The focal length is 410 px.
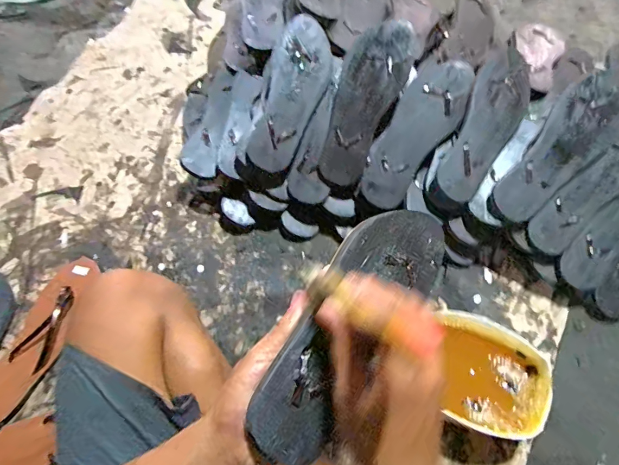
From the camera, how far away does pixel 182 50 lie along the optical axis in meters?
0.955

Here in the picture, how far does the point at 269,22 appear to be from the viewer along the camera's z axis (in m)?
0.703

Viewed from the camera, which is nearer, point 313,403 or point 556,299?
point 313,403

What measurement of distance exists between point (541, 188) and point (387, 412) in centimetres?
46.3

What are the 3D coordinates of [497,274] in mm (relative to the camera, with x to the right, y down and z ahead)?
(312, 70, 649)

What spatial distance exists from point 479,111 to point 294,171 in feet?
0.983

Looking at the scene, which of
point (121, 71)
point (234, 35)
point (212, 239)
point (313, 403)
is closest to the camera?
point (313, 403)

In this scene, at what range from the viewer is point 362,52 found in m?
0.599

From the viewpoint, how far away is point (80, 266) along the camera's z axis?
70.6cm

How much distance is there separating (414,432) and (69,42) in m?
1.106

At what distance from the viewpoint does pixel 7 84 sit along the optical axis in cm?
95.5

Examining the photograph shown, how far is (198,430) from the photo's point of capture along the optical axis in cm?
32.3

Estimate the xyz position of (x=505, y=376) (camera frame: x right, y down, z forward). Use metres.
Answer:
(0.265, 0.195, 0.530)

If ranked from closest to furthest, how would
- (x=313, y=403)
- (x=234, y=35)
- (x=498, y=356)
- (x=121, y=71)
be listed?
(x=313, y=403)
(x=498, y=356)
(x=234, y=35)
(x=121, y=71)

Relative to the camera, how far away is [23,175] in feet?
2.667

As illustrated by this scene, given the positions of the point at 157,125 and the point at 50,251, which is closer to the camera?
the point at 50,251

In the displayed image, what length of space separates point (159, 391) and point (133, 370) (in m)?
0.036

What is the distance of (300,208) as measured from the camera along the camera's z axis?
68.5 centimetres

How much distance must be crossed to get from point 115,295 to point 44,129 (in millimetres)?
567

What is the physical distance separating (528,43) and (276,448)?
0.751m

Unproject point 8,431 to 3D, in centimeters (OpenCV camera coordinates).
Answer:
(-41.4, 27.6, 60.5)

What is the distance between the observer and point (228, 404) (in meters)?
0.312

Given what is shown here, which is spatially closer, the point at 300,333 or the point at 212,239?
the point at 300,333
